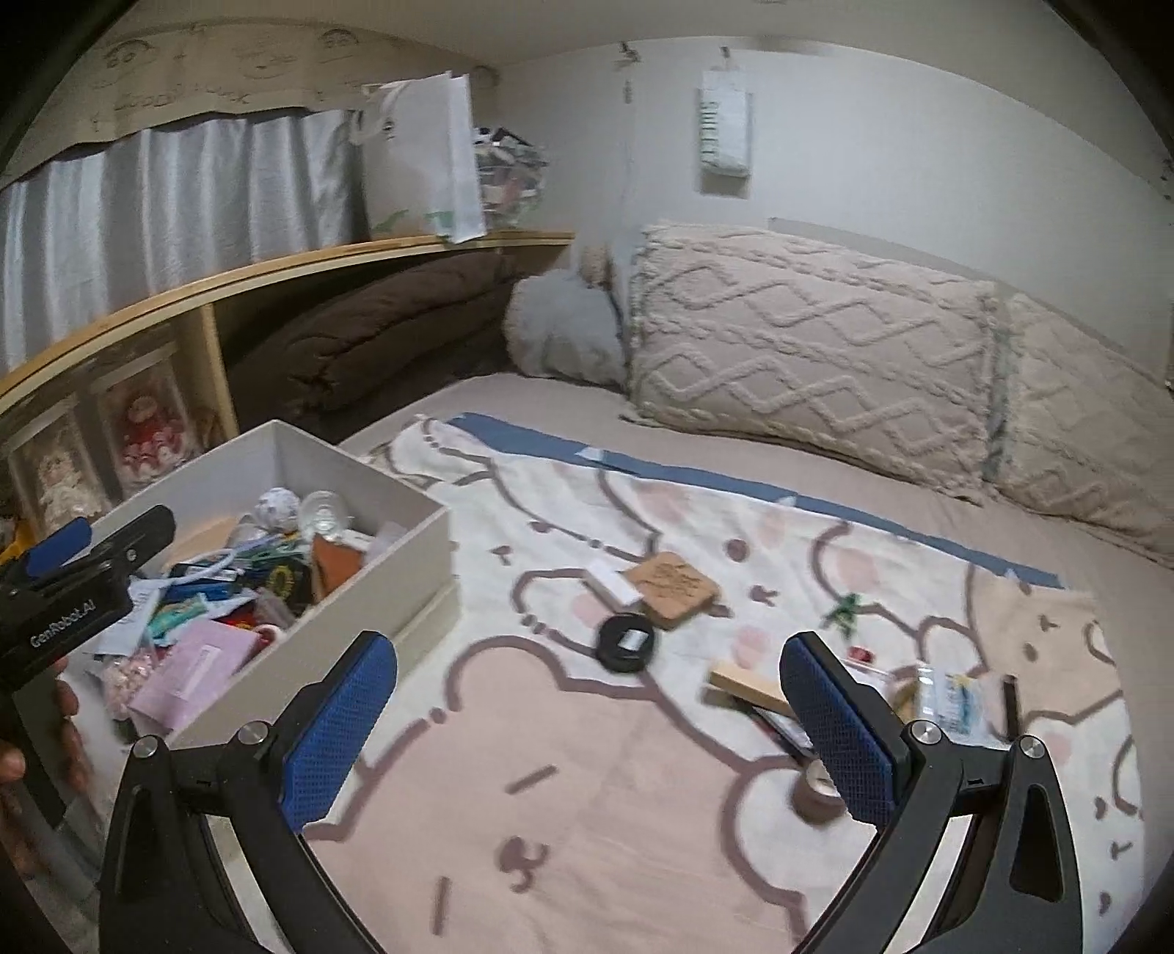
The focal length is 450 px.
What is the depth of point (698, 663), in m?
0.33
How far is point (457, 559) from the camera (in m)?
0.43
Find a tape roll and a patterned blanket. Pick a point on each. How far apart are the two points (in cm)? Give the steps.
Tape roll: pixel (625, 641), depth ≈ 33.4 cm
Patterned blanket: pixel (527, 800), depth ≈ 23.3 cm
Gap in the image plane ≈ 10.0 cm
Depth gap = 33.4 - 23.3 = 10.1 cm
Straight-line distance = √(gap in the image plane² + depth gap²) = √(10.0² + 10.1²) = 14.2 cm
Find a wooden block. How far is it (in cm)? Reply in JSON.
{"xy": [727, 677], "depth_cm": 28.1}
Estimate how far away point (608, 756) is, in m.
0.26
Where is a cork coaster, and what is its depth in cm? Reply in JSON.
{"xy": [674, 591], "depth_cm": 38.3}
